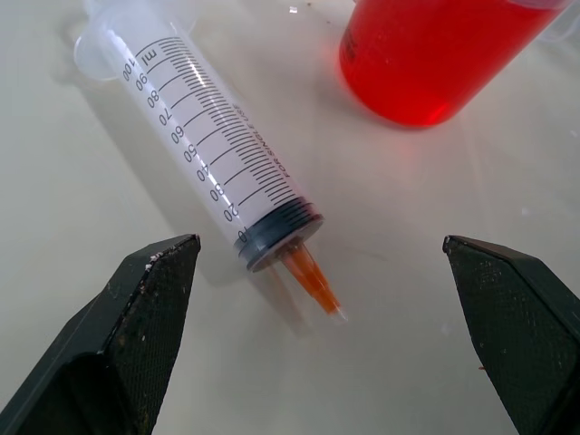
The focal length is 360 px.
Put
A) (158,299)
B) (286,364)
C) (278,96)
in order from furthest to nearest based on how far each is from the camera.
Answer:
(278,96) > (286,364) > (158,299)

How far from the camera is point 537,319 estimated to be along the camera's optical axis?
0.213ft

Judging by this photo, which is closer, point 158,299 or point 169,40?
point 158,299

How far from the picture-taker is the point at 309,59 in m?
0.21

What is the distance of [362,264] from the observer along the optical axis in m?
0.15

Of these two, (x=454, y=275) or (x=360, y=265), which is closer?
(x=454, y=275)

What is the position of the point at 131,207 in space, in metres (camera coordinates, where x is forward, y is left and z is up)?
(0.140, 0.062, 0.005)

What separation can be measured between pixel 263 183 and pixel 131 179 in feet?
0.19

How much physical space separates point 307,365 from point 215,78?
0.12 meters

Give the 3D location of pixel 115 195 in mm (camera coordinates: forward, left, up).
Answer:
(141, 69, 10)

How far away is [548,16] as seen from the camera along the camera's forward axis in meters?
0.15

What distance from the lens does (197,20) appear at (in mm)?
191

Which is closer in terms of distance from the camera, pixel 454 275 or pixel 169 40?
pixel 454 275

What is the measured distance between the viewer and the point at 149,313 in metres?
0.07

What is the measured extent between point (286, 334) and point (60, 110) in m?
0.13

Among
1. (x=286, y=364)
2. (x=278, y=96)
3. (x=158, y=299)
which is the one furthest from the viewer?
(x=278, y=96)

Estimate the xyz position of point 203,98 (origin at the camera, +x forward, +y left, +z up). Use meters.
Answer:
(0.141, 0.034, 0.049)

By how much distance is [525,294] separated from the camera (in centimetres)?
6.8

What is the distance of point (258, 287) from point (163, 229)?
0.04 m

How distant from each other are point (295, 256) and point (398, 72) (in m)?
0.11

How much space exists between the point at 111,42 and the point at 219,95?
57mm

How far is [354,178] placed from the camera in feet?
0.57

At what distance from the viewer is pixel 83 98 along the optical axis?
0.15 m
